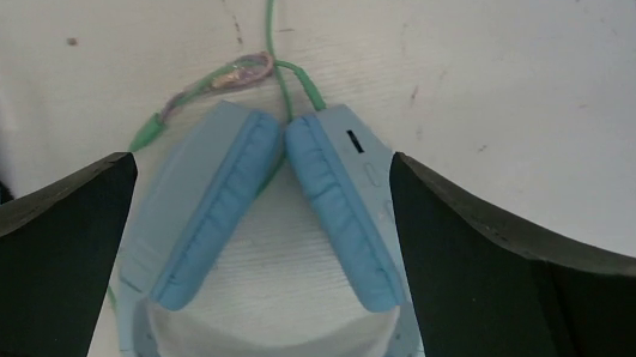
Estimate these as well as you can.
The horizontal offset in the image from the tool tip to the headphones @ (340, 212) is 3.8 cm right.
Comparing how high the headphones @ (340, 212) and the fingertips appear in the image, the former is lower.
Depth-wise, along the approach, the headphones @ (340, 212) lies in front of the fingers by 3.4 cm.
